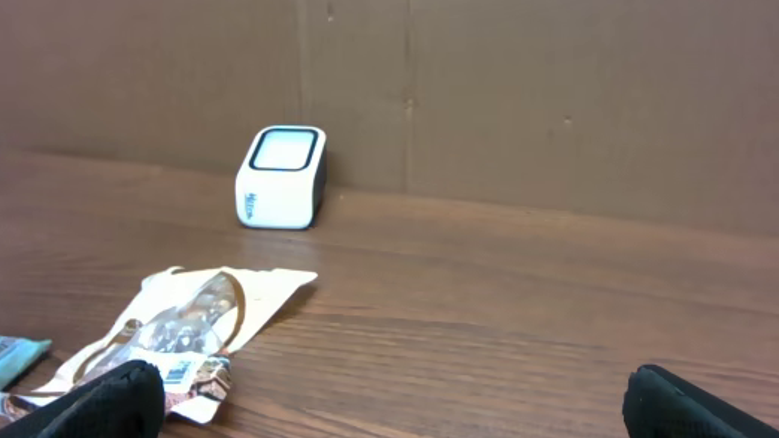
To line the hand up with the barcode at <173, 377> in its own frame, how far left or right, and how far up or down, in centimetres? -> To line the gripper up with the barcode at <173, 377> in its own frame, it should move 14.0 centimetres to the left and 14.9 centimetres down.
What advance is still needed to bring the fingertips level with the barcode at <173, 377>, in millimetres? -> The gripper's remaining advance to be level with the barcode at <173, 377> is 157 millimetres.
